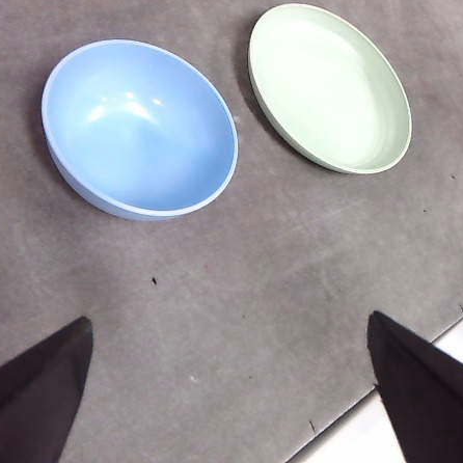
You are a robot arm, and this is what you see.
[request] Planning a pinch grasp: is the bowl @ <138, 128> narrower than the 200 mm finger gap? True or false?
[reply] True.
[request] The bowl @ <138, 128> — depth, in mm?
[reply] 374 mm.
